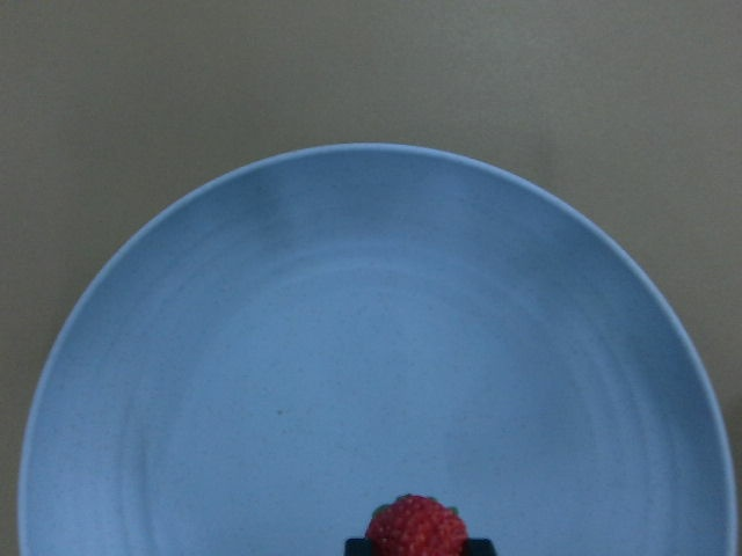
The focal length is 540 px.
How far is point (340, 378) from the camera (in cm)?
19.9
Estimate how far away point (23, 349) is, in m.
0.210
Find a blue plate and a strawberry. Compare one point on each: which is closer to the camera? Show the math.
Blue plate: at (351, 327), depth ≈ 20.1 cm
Strawberry: at (415, 526), depth ≈ 14.5 cm
Comparison: 14.5 < 20.1
Answer: strawberry
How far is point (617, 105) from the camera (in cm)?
20.7
